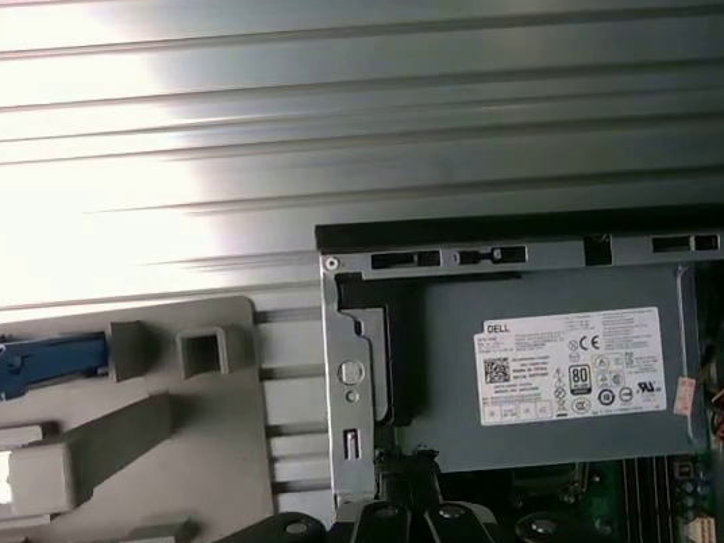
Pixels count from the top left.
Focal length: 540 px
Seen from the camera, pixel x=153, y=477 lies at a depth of 36 cm.
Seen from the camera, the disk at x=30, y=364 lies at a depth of 25 cm.
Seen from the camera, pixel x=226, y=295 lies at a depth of 37 cm.
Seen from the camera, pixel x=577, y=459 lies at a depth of 21 cm.
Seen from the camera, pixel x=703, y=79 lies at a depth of 38 cm.
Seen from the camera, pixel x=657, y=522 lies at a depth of 34 cm.
